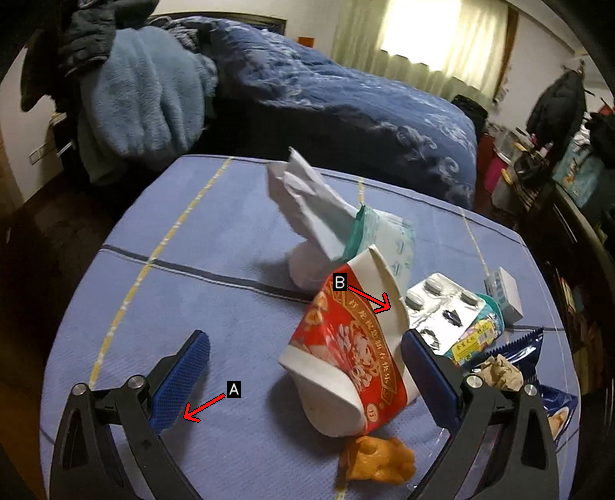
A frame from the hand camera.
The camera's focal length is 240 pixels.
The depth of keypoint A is 0.095 m.
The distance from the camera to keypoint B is 0.106 m.
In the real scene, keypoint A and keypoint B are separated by 0.121 m, point to point.
